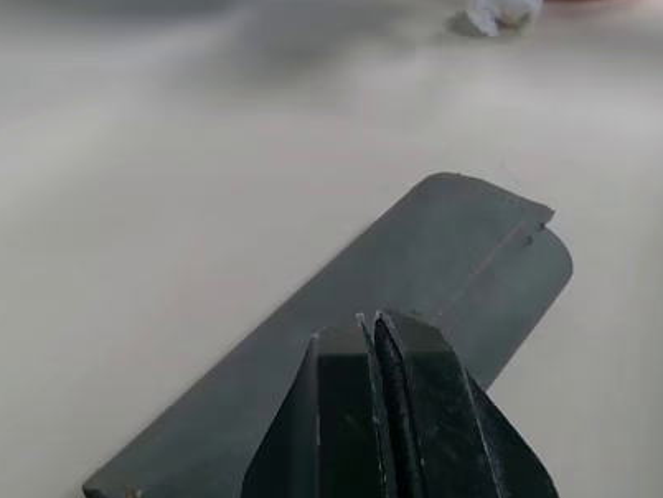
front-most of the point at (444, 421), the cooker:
no cooker in view
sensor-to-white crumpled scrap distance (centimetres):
35.4
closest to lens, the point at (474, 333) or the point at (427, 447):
point at (427, 447)
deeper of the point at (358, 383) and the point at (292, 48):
point at (292, 48)
